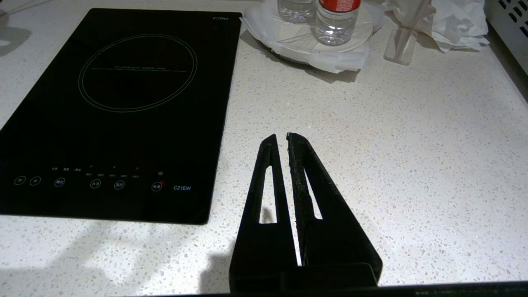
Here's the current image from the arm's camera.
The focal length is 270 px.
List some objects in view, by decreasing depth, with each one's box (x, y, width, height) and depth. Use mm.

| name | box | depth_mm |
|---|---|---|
| clear plastic utensil | [384, 0, 47, 66] | 466 |
| crumpled white tissue | [383, 0, 106, 52] | 457 |
| clear plastic bottle | [315, 0, 46, 46] | 398 |
| black induction cooktop | [0, 9, 241, 215] | 379 |

